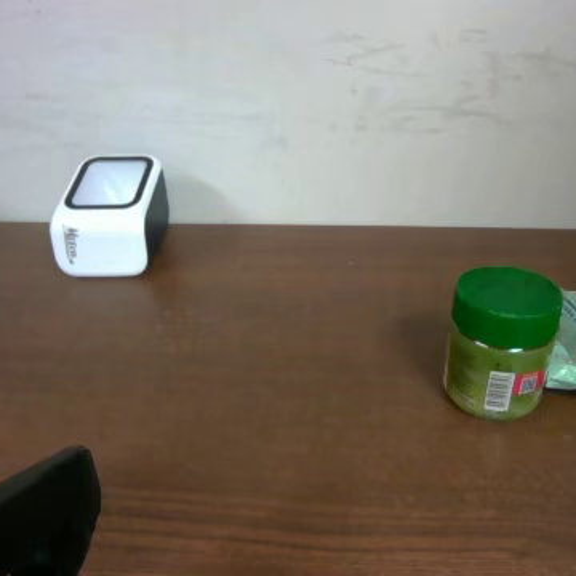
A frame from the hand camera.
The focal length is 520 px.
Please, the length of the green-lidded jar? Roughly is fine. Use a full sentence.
The length of the green-lidded jar is about 102 millimeters.

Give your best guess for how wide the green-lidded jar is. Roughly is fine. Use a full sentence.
The physical width of the green-lidded jar comes out to 60 millimeters.

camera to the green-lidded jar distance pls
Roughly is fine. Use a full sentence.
The z-distance from the camera to the green-lidded jar is 308 millimeters.

